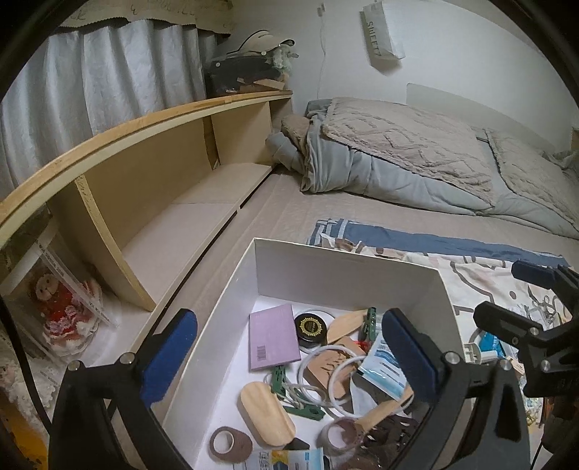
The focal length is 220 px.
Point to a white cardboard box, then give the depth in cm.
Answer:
(347, 264), 28.3 cm

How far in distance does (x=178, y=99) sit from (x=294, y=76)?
564 millimetres

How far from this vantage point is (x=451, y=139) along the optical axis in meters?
0.604

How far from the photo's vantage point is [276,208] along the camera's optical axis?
23.94 inches

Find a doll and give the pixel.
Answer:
(54, 300)

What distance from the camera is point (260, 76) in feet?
2.283

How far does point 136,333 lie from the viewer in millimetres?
284

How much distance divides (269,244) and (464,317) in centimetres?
38.0

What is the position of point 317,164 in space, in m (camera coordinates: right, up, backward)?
(0.087, 0.246, -0.615)

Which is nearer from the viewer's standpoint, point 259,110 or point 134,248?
point 134,248

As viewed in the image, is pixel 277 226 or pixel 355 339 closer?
pixel 355 339

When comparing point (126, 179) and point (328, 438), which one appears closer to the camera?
point (328, 438)

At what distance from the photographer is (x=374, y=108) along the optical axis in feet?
2.229

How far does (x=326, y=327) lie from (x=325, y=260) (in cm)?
9.5

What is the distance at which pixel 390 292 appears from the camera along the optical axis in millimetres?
295

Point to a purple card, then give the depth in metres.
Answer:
(273,342), 0.272 metres

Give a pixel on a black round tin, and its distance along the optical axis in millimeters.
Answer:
(309, 327), 290 millimeters

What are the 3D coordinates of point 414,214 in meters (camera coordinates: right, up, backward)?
(0.381, 0.101, -0.587)

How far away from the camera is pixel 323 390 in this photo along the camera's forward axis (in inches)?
9.01

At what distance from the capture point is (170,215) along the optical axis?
574 mm

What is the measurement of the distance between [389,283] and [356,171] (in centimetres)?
43.5
